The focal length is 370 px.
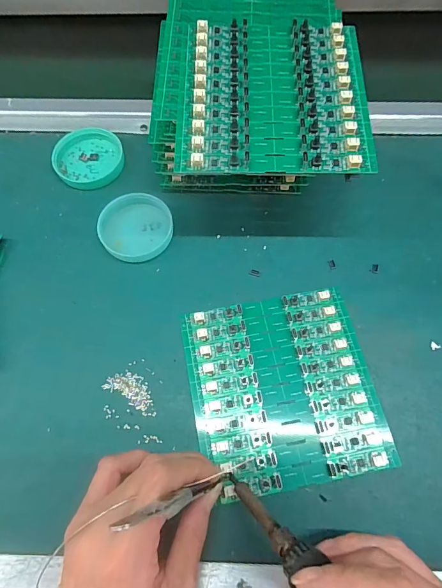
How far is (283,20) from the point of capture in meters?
0.295

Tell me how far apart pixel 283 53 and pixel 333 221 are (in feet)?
0.464

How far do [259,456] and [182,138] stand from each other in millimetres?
229

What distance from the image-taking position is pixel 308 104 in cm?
26.1

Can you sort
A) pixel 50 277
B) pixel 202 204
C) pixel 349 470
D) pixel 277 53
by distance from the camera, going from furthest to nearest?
pixel 202 204, pixel 50 277, pixel 277 53, pixel 349 470

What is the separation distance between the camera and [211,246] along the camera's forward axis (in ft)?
1.078

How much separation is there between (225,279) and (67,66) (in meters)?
0.412

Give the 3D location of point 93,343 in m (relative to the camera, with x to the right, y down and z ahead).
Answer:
(-0.102, 0.039, 0.294)

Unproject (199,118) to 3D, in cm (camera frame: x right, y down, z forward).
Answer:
(-1.5, -12.3, 25.8)

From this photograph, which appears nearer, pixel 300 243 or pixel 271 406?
pixel 271 406

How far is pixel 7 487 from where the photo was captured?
255 mm

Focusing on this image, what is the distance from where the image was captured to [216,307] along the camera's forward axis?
11.96 inches

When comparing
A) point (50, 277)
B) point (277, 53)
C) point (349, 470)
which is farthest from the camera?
point (50, 277)

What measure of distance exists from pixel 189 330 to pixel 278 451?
0.365ft

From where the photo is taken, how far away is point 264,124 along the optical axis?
25.8 centimetres

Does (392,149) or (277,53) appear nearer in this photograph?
(277,53)

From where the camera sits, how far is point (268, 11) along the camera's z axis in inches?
11.80

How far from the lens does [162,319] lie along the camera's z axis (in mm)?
301

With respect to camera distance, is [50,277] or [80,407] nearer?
[80,407]

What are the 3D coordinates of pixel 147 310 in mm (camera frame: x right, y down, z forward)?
(-61, 14, 304)

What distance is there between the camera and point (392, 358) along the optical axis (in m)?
0.287

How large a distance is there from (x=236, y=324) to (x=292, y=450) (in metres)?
0.101

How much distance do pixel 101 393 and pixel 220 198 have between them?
0.203 meters
